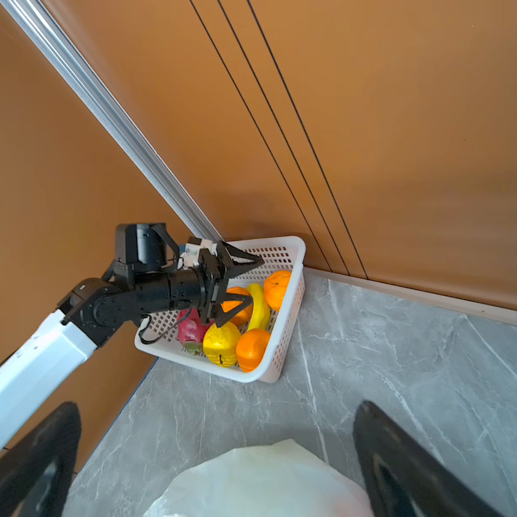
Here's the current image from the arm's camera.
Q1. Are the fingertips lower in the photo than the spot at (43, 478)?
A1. no

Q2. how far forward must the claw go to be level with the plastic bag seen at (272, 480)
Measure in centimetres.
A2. 12.6

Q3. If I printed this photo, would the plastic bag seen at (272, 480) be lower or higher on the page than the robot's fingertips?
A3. lower

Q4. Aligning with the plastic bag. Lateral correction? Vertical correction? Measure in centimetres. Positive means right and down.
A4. (6.9, 28.7)

